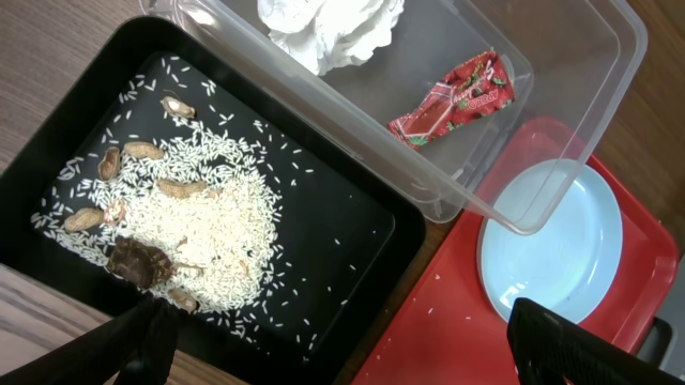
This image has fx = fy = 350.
- Which direction, left or right, aligns the end effector with the red wrapper at 472,94?
- right
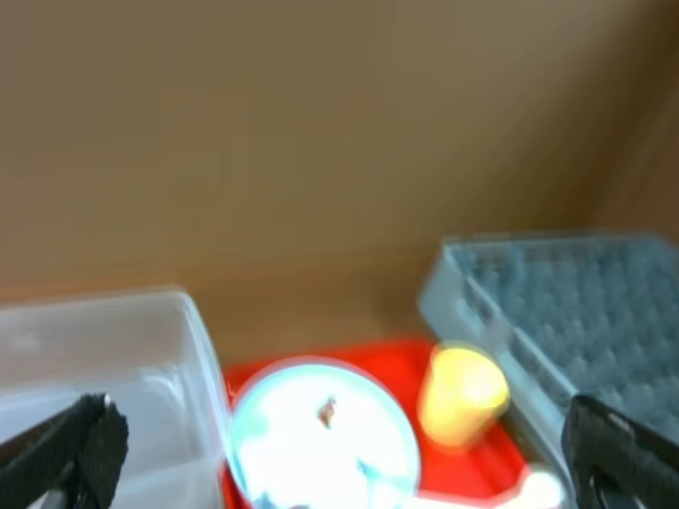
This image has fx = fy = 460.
- Which direction, left or right, aligns the end effector with the tray at 477,474?
- right
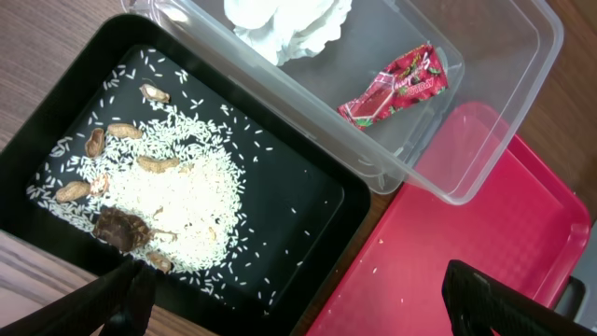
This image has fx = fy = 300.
- Which direction, left or right, aligns the end effector with the tray at 515,233?
- right
